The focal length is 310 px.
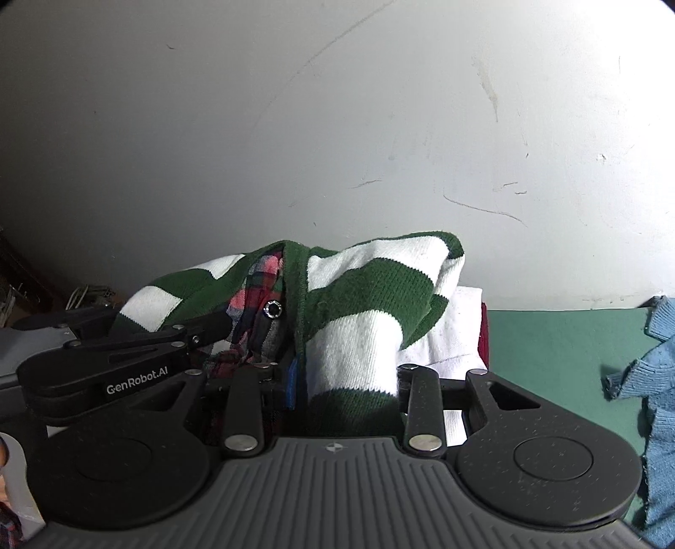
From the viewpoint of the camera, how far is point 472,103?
0.174m

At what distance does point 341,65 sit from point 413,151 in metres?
0.082

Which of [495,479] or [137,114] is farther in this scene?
[137,114]

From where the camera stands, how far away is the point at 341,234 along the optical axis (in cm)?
28.5

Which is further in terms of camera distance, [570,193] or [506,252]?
[506,252]

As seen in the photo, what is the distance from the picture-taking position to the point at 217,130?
23.7 cm

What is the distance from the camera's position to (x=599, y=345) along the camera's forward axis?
0.717 feet

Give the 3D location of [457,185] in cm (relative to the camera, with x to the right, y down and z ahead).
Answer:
(9.3, -6.7, 21.7)

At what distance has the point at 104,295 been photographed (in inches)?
25.39

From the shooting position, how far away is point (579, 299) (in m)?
0.251

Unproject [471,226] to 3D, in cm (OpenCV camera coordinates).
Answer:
(11.3, -3.9, 23.8)

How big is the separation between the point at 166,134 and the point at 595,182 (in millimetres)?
382

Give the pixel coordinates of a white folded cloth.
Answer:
[460,334]

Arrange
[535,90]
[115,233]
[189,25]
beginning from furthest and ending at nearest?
[115,233], [189,25], [535,90]

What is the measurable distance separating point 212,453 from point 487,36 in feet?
0.830

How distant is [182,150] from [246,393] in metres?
0.267

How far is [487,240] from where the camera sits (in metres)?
0.244

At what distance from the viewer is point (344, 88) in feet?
0.633
